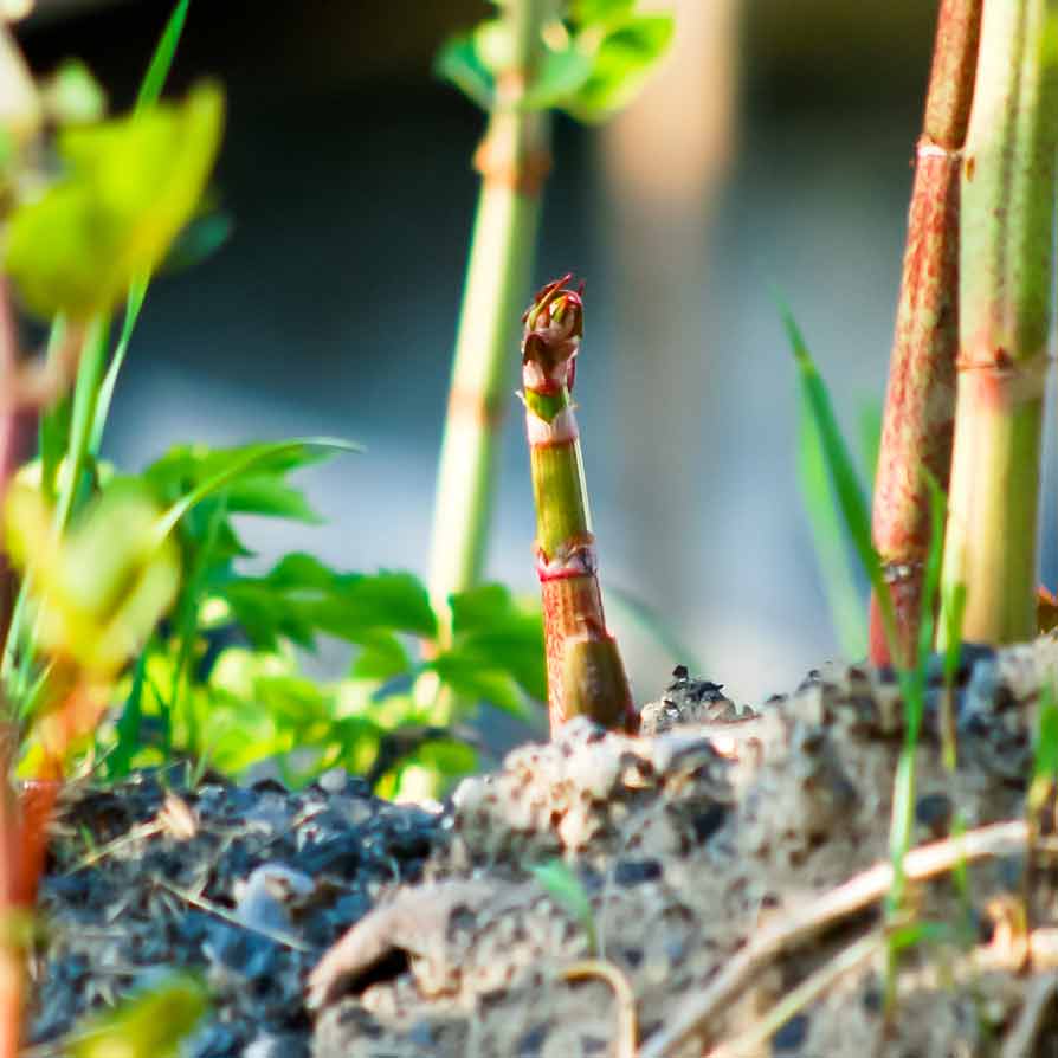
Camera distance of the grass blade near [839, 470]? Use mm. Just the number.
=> 567
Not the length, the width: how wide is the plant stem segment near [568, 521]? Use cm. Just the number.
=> 2
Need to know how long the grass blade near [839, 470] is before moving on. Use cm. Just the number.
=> 10
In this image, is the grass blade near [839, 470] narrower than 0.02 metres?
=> Yes.
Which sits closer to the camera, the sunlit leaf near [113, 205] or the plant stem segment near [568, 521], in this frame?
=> sunlit leaf
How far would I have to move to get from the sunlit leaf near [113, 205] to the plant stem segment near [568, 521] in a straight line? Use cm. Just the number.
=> 26
